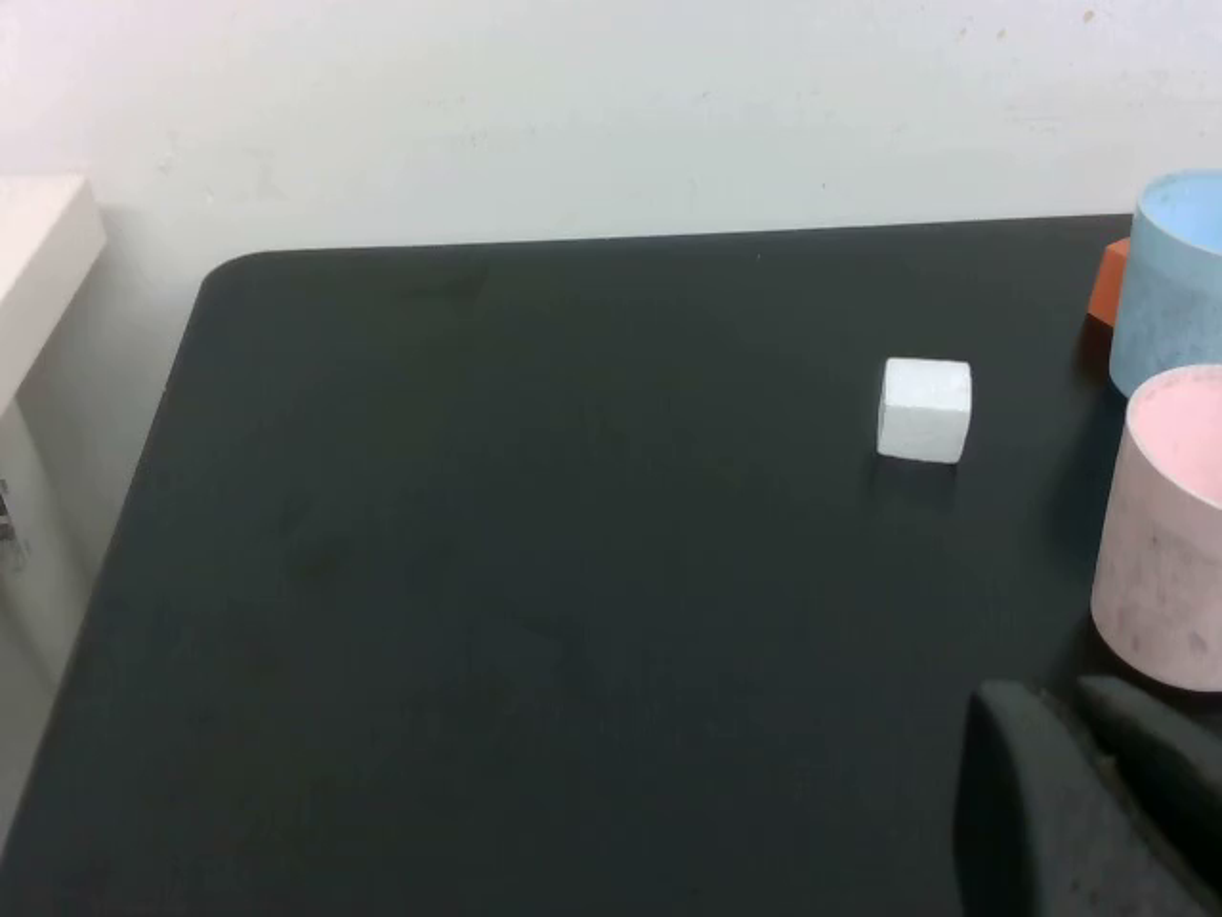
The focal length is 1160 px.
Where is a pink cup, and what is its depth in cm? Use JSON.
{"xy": [1169, 530], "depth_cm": 34.7}
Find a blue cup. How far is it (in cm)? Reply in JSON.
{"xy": [1169, 277], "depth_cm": 46.0}
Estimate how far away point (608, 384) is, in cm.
52.9
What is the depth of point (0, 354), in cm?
49.8
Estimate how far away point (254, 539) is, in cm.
45.1
